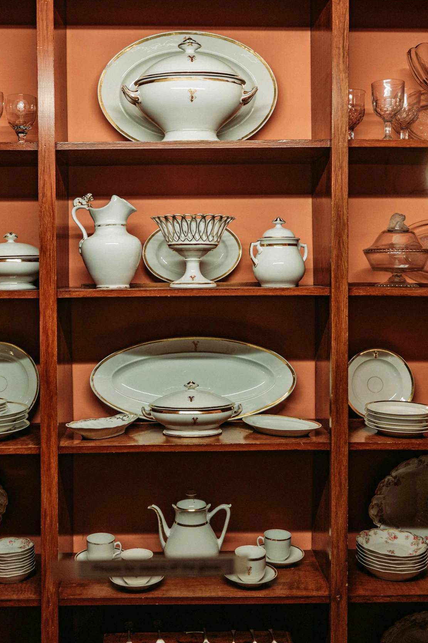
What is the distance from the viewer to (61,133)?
1.99 metres

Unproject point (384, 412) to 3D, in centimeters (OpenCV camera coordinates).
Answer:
(49, 26, 202)

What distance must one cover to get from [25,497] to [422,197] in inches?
63.4

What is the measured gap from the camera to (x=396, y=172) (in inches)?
86.4

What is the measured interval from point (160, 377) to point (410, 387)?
2.61 feet

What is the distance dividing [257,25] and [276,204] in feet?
1.89

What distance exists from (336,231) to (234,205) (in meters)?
0.40

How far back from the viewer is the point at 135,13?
2107 mm

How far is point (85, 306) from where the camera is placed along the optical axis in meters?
2.17

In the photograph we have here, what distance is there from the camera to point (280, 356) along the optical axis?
7.08ft

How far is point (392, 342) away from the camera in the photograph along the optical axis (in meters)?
2.24

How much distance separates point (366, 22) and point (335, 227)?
2.52 feet

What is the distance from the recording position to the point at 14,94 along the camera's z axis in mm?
1888

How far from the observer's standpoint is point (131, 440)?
1962 millimetres

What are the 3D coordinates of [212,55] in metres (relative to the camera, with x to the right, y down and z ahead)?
(-0.01, -0.83, 2.08)

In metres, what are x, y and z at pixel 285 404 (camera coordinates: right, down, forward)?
(0.23, 0.27, 2.23)

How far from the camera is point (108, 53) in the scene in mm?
2112

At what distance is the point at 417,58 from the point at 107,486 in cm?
164
